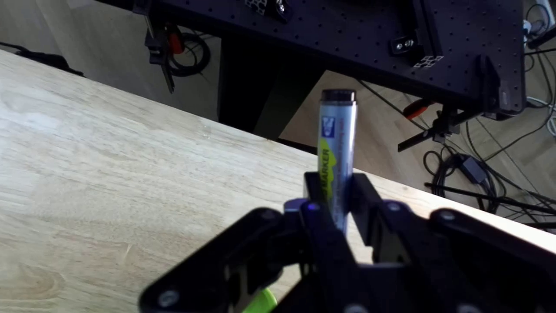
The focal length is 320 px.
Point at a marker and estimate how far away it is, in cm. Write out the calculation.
Location: (339, 103)
Endpoints: (318, 159), (352, 162)
Apparent size = √((352 − 318)² + (162 − 159)²) = 34 px
Actual size ≈ 1.7 cm
Depth = focal length × actual size ÷ apparent size = 320 × 1.7 ÷ 34 = 16.0 cm
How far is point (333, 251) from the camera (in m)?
0.094
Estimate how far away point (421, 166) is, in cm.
132.0
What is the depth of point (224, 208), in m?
0.436
